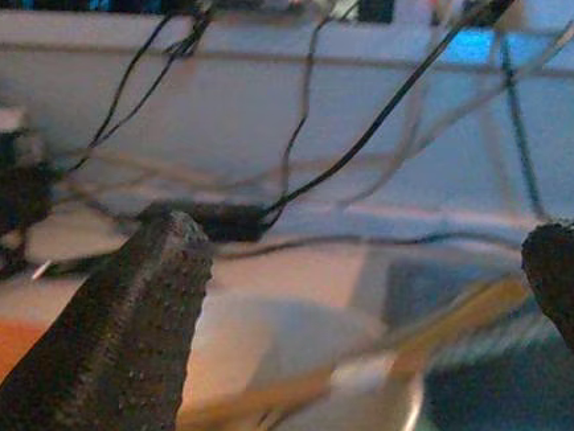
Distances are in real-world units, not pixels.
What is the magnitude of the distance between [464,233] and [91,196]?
43.3 centimetres

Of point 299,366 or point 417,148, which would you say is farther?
point 417,148

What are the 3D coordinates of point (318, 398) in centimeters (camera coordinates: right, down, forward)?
(1.3, 7.4, 21.8)

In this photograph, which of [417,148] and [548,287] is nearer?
[548,287]

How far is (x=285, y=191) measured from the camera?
596mm

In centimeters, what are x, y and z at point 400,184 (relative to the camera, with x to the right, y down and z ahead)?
(12.4, -3.4, 58.0)

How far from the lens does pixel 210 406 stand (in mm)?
218

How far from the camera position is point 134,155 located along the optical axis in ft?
2.084

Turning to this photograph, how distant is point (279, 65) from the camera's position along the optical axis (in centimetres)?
56.2

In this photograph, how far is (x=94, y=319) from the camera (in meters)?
0.071

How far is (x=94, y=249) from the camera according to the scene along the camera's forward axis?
55.2 centimetres

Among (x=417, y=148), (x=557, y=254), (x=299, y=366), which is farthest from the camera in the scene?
(x=417, y=148)

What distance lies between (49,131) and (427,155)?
1.451 feet

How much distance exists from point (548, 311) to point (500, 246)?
49.8 cm

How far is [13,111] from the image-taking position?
0.605 meters

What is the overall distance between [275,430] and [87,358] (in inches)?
6.87

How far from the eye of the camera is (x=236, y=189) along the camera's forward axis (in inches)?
24.11
